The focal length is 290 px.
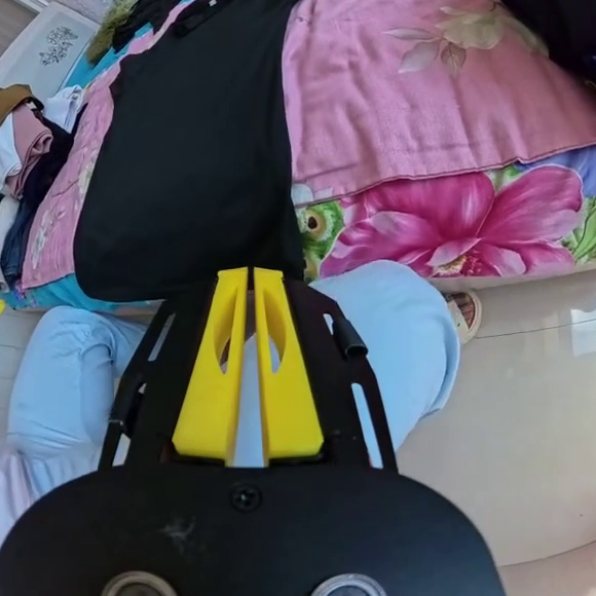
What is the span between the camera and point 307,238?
252 mm

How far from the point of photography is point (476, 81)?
0.17 m

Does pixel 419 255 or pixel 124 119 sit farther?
pixel 124 119

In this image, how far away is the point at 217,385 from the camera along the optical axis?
71 millimetres

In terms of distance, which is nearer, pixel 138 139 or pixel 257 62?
pixel 257 62

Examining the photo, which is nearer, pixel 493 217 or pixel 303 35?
pixel 493 217

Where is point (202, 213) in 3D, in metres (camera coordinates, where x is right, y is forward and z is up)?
(-0.098, 0.280, 0.088)

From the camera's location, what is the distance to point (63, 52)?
82.6 centimetres

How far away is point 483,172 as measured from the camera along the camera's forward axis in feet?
0.60

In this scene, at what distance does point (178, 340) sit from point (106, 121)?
67.4 centimetres

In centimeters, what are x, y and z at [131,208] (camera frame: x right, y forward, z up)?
(-21.6, 32.2, 11.6)

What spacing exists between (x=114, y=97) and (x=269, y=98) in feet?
1.62

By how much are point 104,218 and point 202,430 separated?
1.354 feet

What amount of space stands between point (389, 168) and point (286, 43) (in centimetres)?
21.9

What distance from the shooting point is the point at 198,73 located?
1.067ft

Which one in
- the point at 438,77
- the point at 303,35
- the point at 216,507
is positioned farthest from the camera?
the point at 303,35

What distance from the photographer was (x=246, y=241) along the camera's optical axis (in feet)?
0.90

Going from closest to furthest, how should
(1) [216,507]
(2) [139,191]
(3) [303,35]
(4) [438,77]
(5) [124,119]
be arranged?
(1) [216,507] < (4) [438,77] < (3) [303,35] < (2) [139,191] < (5) [124,119]

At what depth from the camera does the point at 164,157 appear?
312 mm

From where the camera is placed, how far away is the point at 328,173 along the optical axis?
229mm

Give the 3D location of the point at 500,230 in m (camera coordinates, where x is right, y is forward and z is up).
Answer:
(0.165, 0.200, 0.049)

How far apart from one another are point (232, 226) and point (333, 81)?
17.3 centimetres

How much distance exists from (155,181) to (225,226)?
13.0cm
